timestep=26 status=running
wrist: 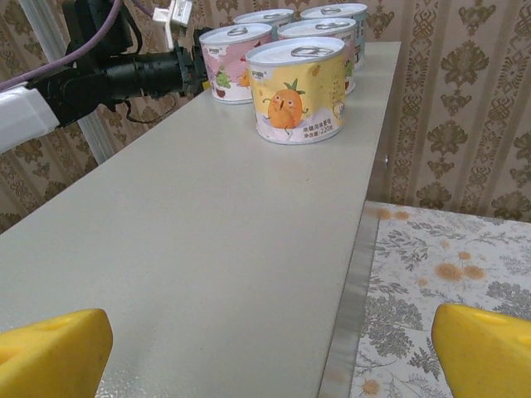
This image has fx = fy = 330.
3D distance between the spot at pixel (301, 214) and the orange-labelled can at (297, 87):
9.6 cm
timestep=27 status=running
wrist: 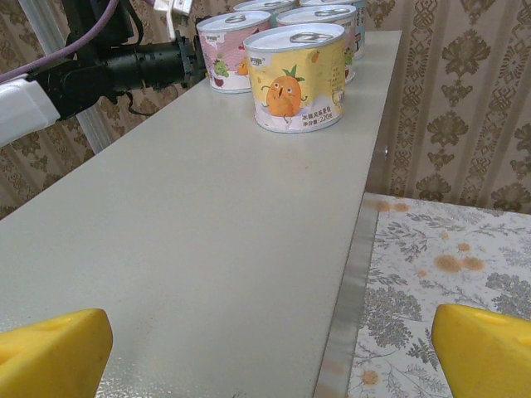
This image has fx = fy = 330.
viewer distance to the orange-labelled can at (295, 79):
22.2 cm
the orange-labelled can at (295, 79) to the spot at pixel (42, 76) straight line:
30.5 cm
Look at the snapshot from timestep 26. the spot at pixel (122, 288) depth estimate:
15.5 cm
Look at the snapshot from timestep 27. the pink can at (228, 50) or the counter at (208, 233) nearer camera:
the counter
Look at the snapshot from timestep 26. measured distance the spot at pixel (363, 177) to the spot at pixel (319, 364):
12.3 cm
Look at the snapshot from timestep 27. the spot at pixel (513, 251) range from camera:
55.9 cm
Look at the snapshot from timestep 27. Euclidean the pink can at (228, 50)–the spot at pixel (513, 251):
58.0 cm
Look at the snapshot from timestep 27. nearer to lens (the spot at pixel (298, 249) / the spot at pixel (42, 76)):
the spot at pixel (298, 249)
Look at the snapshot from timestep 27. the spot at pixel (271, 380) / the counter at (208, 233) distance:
8.2 cm
